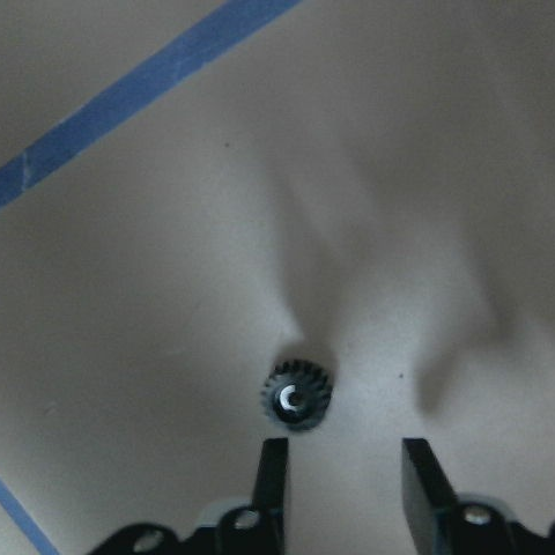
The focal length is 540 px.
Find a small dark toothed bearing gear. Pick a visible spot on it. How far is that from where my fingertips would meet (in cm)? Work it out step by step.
Where the fingertips would meet: at (344, 471), depth ≈ 16.0 cm
Small dark toothed bearing gear: at (296, 393), depth ≈ 17.5 cm
Ahead = object depth - fingertip depth = 17.5 - 16.0 = 1.5 cm
Right of the fingertips ≈ -1.5 cm
Down from the fingertips ≈ -2.0 cm
Total distance = √(ahead² + right² + down²) = √(1.5² + (-1.5)² + (-2.0)²) = 2.9 cm
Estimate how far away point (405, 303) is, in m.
0.159
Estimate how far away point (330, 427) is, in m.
0.181
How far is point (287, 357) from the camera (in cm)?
17.4
